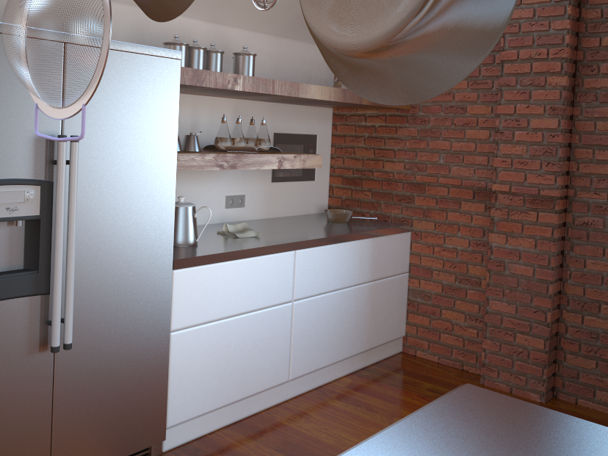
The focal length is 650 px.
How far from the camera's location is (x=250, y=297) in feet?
10.6

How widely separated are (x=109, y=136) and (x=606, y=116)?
261cm

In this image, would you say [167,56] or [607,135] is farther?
[607,135]

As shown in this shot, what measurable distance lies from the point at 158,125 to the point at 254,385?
56.7 inches

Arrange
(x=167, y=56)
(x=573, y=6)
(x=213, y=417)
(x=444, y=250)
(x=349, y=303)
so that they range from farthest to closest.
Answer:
(x=444, y=250), (x=349, y=303), (x=573, y=6), (x=213, y=417), (x=167, y=56)

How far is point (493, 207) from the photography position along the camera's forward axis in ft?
12.5

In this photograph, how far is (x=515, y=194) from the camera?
3.73m

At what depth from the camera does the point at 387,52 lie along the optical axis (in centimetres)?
58

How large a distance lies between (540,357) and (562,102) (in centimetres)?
143

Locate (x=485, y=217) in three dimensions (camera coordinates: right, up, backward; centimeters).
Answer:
(112, 7, -399)

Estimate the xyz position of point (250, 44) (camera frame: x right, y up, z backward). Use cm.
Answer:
(-34, 115, -397)

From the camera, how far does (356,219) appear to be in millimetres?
4450

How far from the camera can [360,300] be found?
399 centimetres

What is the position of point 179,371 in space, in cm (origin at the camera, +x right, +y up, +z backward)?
(-55, -63, -296)

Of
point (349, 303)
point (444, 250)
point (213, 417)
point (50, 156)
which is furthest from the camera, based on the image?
point (444, 250)

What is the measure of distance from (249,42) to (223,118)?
33.1 inches

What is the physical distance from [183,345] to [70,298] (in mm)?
687

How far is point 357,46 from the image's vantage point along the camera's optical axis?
59 centimetres

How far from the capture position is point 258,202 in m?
4.22

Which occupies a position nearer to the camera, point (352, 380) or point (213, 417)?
point (213, 417)

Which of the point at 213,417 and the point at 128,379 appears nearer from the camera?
the point at 128,379

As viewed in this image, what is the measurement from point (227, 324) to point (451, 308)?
170 centimetres

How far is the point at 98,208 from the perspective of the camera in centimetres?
251
